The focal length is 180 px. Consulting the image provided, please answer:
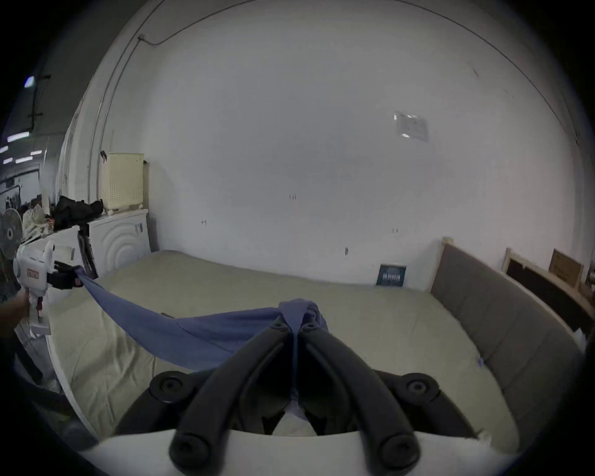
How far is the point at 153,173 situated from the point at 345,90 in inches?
63.85

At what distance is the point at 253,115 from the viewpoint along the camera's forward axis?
900 mm

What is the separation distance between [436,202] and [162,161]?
2.038m

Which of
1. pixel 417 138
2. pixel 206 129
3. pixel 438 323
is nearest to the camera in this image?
pixel 438 323

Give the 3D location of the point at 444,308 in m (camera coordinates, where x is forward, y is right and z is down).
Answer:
(0.637, 0.738, 0.355)

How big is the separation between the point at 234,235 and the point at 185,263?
1.349 ft

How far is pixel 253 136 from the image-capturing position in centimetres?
93.5

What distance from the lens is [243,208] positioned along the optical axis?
105.5 centimetres

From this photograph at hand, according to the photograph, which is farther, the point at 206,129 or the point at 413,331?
the point at 206,129

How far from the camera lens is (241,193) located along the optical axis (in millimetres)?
1035

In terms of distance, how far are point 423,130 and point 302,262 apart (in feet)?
3.658

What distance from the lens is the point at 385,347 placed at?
0.496m

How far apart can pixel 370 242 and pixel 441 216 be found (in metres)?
0.497

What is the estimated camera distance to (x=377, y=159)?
847mm

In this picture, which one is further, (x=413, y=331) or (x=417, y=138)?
(x=417, y=138)

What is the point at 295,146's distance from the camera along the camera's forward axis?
910 millimetres

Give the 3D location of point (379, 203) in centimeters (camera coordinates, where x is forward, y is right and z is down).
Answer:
(90.3, 45.6, -19.4)

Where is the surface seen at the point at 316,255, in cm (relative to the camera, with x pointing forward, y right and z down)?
(103.8, 11.3, 10.2)

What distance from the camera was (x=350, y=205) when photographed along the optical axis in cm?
93.6

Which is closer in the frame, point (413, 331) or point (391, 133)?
point (413, 331)

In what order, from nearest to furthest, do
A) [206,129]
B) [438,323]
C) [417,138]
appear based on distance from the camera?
[438,323]
[417,138]
[206,129]

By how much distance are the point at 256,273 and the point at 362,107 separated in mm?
1179

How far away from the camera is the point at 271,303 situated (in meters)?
0.759
